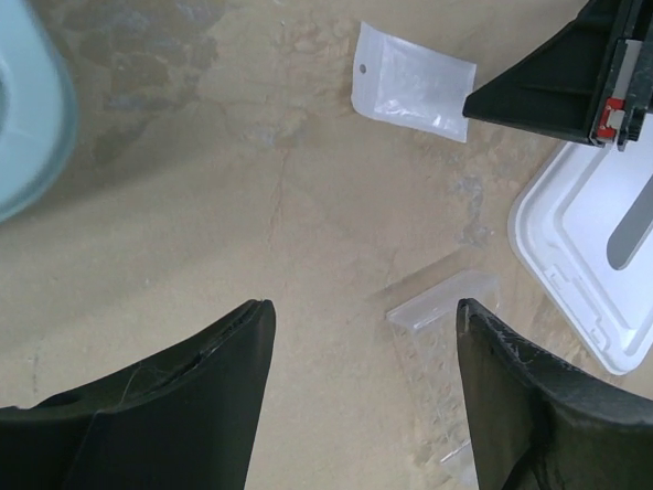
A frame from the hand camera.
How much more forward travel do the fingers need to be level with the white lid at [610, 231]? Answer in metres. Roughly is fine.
The white lid at [610, 231] is 0.20 metres ahead.
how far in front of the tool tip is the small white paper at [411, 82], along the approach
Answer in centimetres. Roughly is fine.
Around 22 centimetres to go.
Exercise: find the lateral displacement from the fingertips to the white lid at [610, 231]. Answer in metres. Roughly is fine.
Approximately 0.20 metres to the right.
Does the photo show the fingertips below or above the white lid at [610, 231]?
In the photo, the fingertips are below the white lid at [610, 231].
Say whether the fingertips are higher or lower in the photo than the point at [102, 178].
In the photo, the fingertips appear lower than the point at [102, 178].
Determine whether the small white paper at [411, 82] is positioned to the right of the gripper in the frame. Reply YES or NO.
YES
